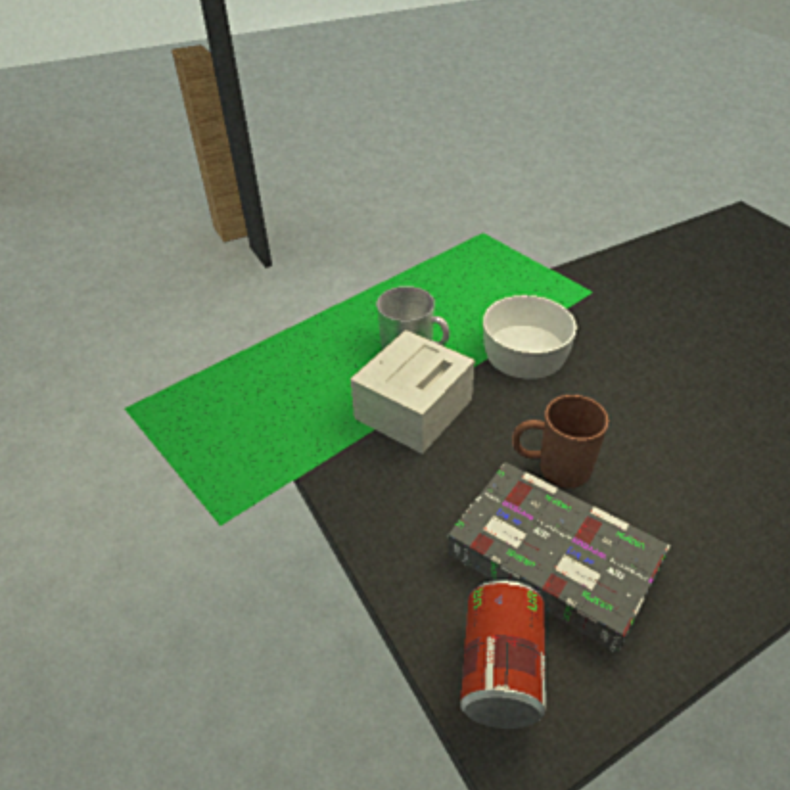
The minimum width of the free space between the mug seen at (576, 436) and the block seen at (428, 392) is 0.099 m.
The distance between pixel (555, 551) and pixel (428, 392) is 0.248 m.
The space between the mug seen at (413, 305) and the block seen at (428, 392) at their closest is 0.011 m.
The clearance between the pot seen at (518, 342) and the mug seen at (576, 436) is 0.122 m.
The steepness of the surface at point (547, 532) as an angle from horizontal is 0°.
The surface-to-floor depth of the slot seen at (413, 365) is 0.006 m.
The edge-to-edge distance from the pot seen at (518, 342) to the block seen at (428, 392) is 0.065 m.
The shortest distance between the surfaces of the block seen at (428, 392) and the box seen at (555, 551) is 0.106 m.
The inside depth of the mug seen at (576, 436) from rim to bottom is 0.089 m.
